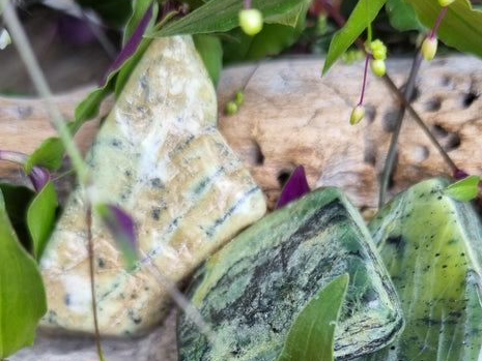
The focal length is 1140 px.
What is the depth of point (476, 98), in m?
0.232
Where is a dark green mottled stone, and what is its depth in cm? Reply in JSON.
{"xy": [434, 337], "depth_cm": 21.1}
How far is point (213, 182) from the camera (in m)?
0.222
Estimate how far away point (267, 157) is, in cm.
23.5
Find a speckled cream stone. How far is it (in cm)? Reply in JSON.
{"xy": [156, 192], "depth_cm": 22.3}
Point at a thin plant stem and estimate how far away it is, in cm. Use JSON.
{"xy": [397, 127], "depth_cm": 23.0}
